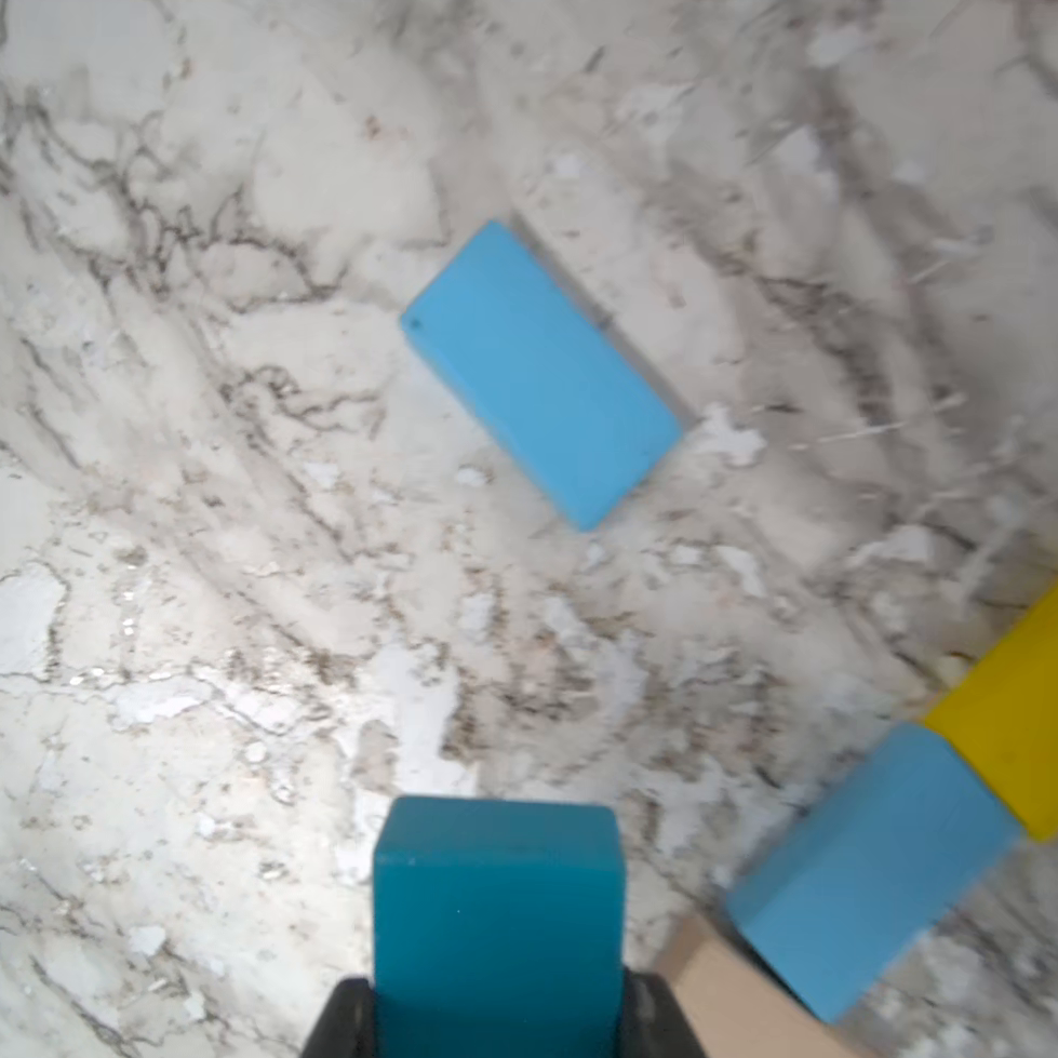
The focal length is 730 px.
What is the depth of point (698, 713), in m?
0.169
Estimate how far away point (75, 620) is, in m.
0.168
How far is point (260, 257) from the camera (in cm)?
16.5
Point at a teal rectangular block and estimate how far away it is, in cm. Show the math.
Pixel: (500, 879)
Endpoints: (378, 1030), (615, 1030)
Apparent size = 615 − 378 = 237 px
Physical size ≈ 2.7 cm
Depth = focal length × physical size ÷ apparent size = 730 × 2.7 ÷ 237 = 8.3 cm
